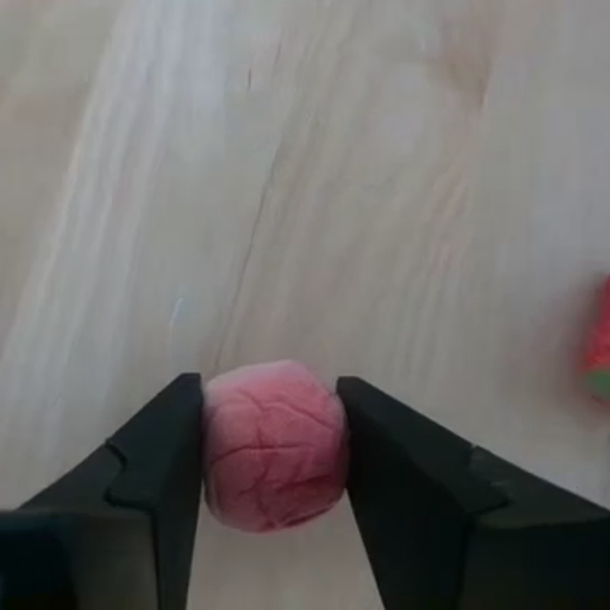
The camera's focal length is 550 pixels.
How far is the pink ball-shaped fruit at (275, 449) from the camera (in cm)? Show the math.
Real size ~ 2.8 cm
Edge pixels: (273, 363), (278, 529)
Apparent size = sqrt((278 - 273)**2 + (529 - 363)**2) = 166 px
Distance = focal length * real size / apparent size = 550 * 2.8 / 166 = 9.3 cm
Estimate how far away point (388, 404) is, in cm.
9.1
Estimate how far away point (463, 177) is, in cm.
13.4
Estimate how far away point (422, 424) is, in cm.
8.2
